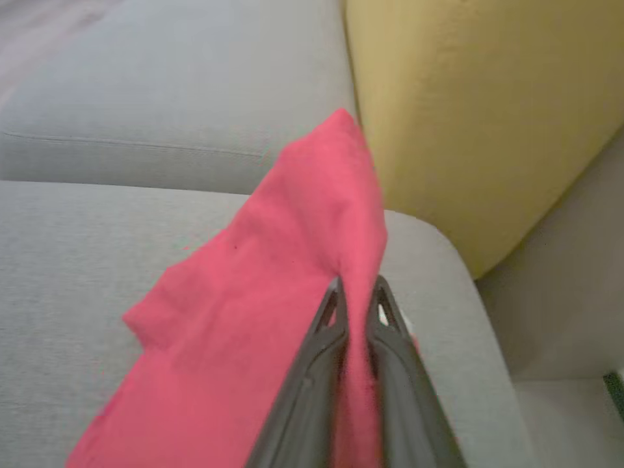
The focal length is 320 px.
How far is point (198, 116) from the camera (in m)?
0.482
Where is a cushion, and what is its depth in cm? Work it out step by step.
Position in the image: (167, 104)
Endpoints: (12, 96), (353, 96)
Span in the image = 353 - 12 = 341 px
Actual span ≈ 54.4 cm
Depth = focal length × actual span / span in the image = 320 × 54.4 / 341 = 51.0 cm
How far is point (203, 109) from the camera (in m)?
0.493
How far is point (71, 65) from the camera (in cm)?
51.9
